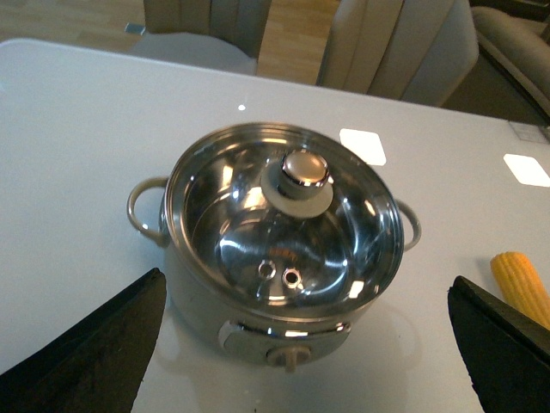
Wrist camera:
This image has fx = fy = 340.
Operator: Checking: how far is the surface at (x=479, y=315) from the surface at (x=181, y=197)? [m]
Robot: 0.284
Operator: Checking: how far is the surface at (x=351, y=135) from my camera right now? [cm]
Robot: 67.1
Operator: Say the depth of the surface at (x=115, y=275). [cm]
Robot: 39.5
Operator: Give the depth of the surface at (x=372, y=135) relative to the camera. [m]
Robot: 0.686
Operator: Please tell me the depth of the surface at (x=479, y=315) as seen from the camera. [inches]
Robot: 3.4
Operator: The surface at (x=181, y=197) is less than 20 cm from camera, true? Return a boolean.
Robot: false
